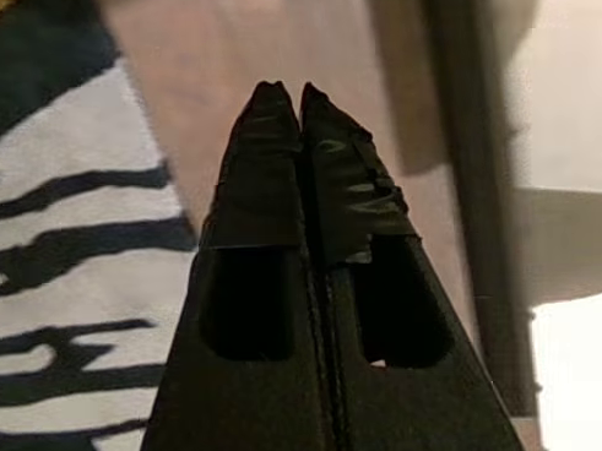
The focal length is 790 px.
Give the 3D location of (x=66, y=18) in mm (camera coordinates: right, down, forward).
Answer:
(-183, -161, 596)

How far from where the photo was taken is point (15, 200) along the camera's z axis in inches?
28.23

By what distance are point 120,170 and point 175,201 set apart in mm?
56

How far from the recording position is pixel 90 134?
663 millimetres

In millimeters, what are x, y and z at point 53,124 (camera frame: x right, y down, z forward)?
(-212, -86, 659)

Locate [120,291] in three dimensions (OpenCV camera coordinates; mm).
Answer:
(-178, 64, 775)

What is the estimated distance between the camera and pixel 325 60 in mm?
604

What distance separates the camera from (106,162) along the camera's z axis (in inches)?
26.73

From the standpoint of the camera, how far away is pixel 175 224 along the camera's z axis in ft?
2.347

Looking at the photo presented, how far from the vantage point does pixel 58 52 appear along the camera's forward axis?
2.018 feet

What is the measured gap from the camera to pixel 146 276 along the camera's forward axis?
76.0cm

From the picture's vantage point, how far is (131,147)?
26.28 inches

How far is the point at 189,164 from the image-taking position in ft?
2.213
